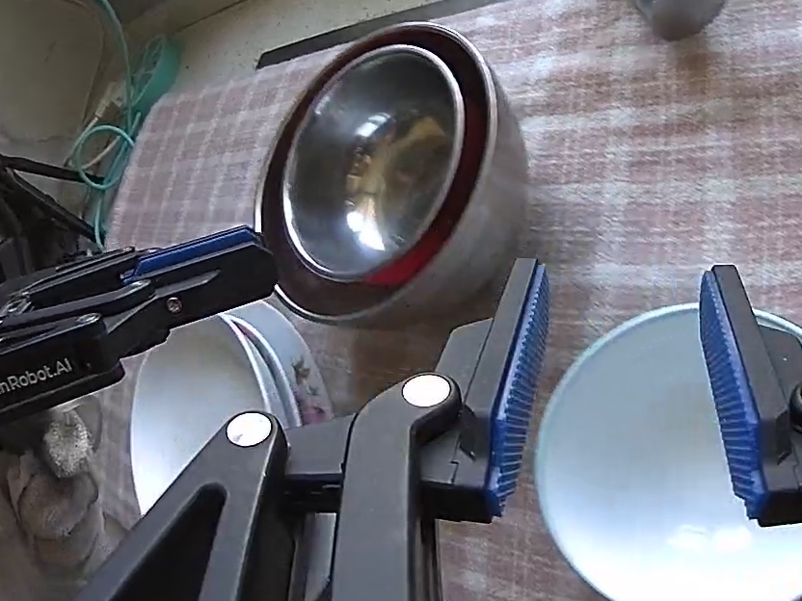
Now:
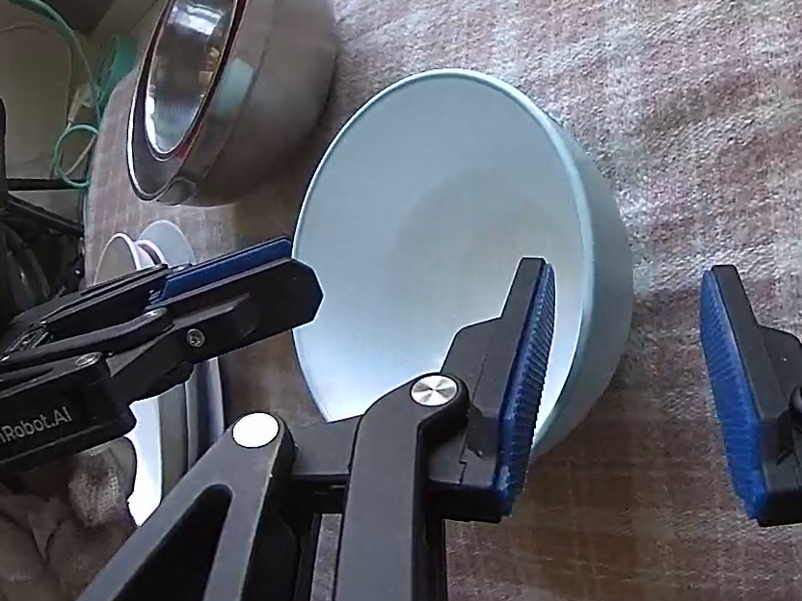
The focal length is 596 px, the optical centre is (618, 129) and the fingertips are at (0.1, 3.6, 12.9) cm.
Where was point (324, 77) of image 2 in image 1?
[516, 226]
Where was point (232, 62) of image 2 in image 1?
[466, 213]
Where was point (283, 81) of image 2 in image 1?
[496, 234]
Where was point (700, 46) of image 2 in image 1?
out of view
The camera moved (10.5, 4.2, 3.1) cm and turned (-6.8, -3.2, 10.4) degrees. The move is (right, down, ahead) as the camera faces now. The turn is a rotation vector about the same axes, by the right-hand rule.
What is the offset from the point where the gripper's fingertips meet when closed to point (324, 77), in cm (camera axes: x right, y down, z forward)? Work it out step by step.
In image 1: (516, 226)
Lens distortion: too large to triangulate
Depth ≈ 23.8 cm
Right of the camera ≈ -12.9 cm
Down from the camera ≈ -2.3 cm
From the fingertips = (right, down, depth) - fingertips = (-12.9, -2.3, 23.8) - (0.1, 3.6, 12.9) = (-13.0, -5.9, 10.9) cm
Between the fingers? no
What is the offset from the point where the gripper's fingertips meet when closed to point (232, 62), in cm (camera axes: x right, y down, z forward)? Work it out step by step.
In image 1: (466, 213)
Lens distortion: too large to triangulate
Depth ≈ 18.6 cm
Right of the camera ≈ -14.3 cm
Down from the camera ≈ -2.5 cm
From the fingertips = (right, down, depth) - fingertips = (-14.3, -2.5, 18.6) - (0.1, 3.6, 12.9) = (-14.4, -6.1, 5.7) cm
Between the fingers? no
